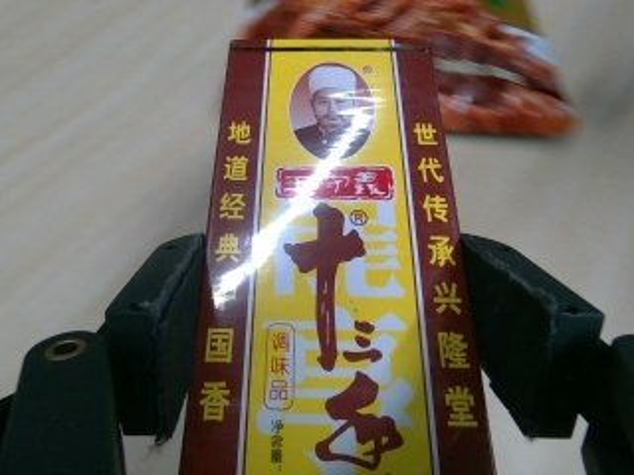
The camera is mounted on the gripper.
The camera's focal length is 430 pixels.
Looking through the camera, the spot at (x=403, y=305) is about 0.09 m away.
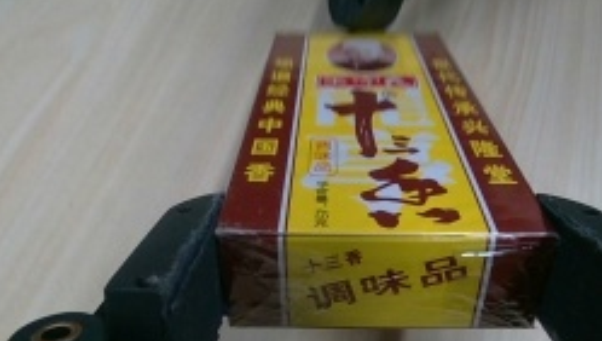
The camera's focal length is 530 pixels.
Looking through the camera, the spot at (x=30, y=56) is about 0.22 m away.
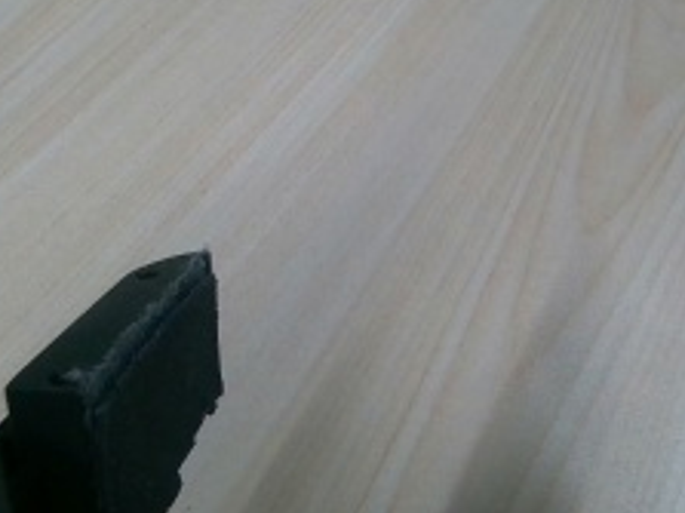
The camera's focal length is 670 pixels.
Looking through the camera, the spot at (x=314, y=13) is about 0.19 m away.
